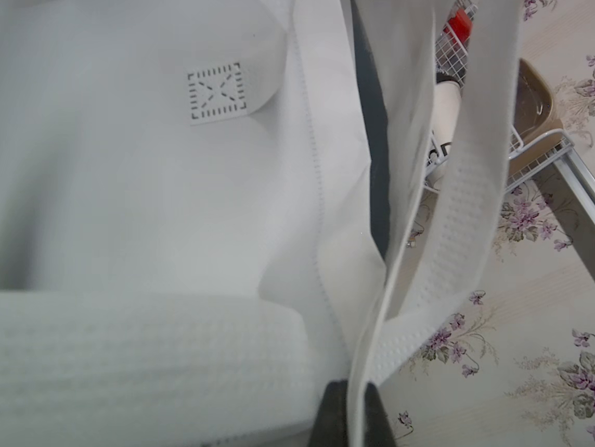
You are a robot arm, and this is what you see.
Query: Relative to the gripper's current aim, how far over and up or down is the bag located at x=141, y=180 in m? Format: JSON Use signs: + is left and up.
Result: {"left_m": 0.072, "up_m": 0.039}
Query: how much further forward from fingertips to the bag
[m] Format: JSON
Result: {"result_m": 0.049}
